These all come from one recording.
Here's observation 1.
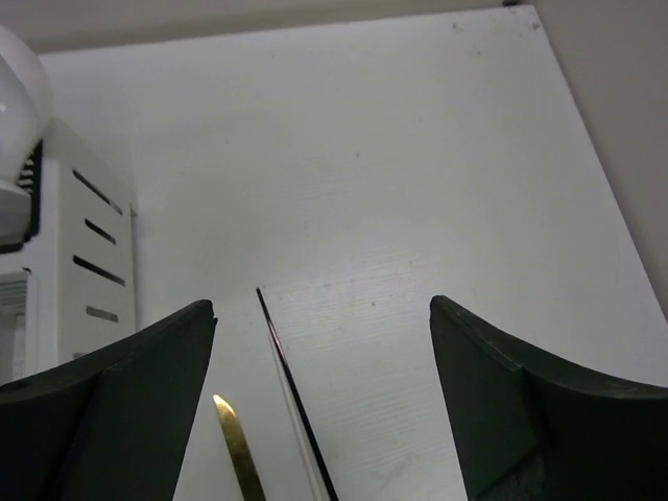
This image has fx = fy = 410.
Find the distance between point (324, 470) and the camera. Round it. 34 cm
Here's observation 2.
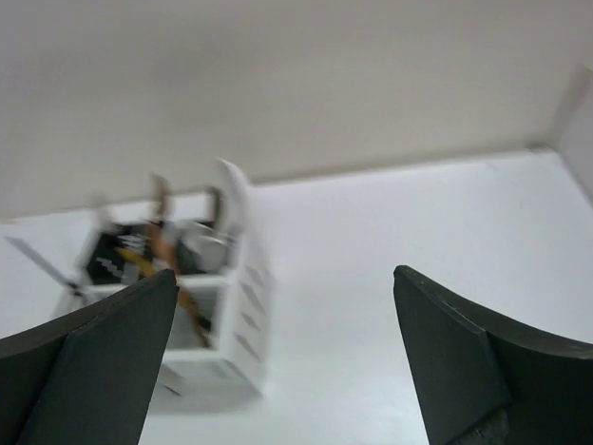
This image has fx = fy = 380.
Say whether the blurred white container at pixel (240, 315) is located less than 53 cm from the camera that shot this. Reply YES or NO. YES
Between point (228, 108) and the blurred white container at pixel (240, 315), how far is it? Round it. 32 cm
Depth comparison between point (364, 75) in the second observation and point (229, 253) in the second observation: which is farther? point (364, 75) in the second observation
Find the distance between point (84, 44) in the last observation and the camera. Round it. 49 cm
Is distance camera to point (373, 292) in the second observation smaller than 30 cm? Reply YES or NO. NO
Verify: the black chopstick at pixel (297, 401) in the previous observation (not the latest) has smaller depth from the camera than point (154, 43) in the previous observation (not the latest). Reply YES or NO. YES
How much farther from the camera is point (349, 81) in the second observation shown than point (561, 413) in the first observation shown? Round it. 48 cm
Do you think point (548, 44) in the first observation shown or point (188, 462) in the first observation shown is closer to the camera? point (188, 462) in the first observation shown
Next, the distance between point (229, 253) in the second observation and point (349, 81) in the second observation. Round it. 30 cm
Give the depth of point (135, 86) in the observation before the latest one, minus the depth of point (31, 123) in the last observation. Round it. -16 cm
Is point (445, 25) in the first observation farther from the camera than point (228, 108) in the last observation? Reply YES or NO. NO
